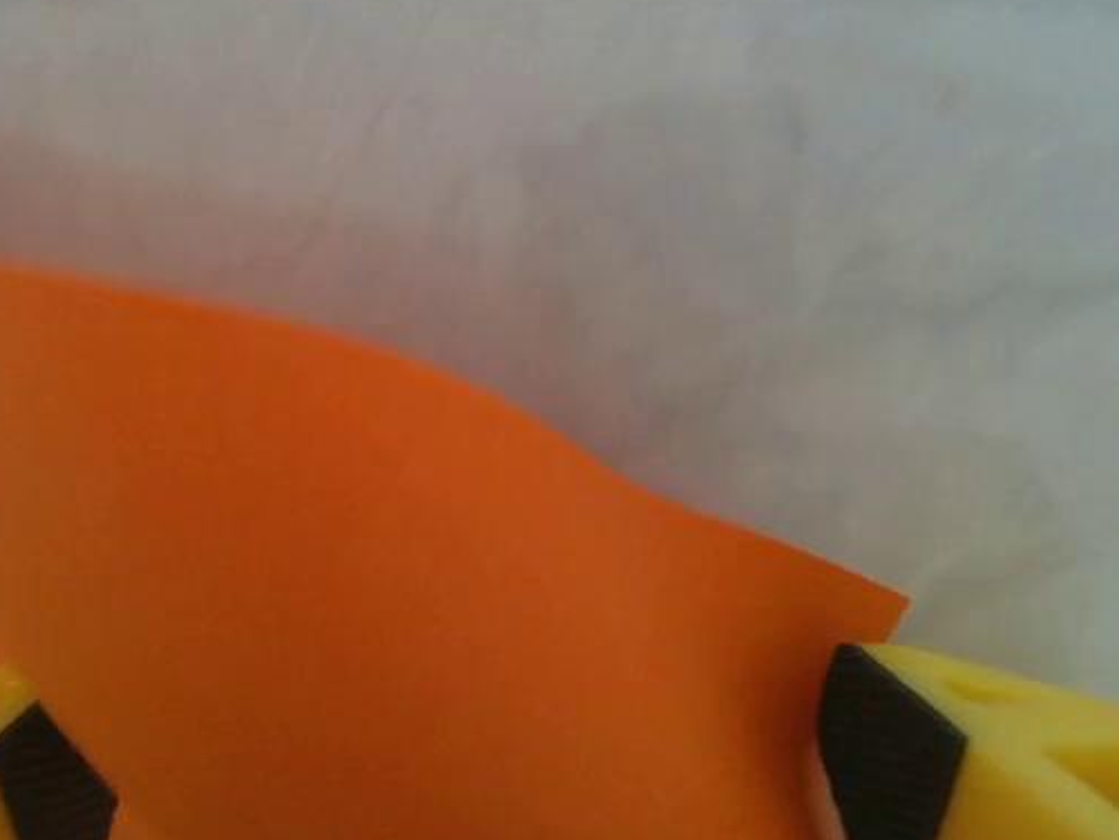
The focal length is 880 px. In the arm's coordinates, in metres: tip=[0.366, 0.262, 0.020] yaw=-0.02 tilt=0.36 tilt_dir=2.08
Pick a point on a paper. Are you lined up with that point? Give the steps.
Paper: at (380, 584)
Spot straight below the gripper: (472, 693)
Gap right in the image: about -0.008 m
Gap up in the image: about 0.014 m
Image right, in the arm's axes = (cos(yaw), sin(yaw)) = (cos(-0.02), sin(-0.02)) = (1.000, -0.020)
Image up, in the arm's axes = (-sin(yaw), cos(yaw)) = (0.020, 1.000)
Move = gap right * image right + gap up * image up = -0.008 * (1.000, -0.020) + 0.014 * (0.020, 1.000) = (-0.008, 0.014) m
Goal = tip + move = (0.366, 0.262) + (-0.008, 0.014) = (0.358, 0.276) m
Length of the move = sqrt((-0.008)^2 + 0.014^2) = 0.016 m
Lined up (within 0.02 m)? 0.016 < 0.02, so yes
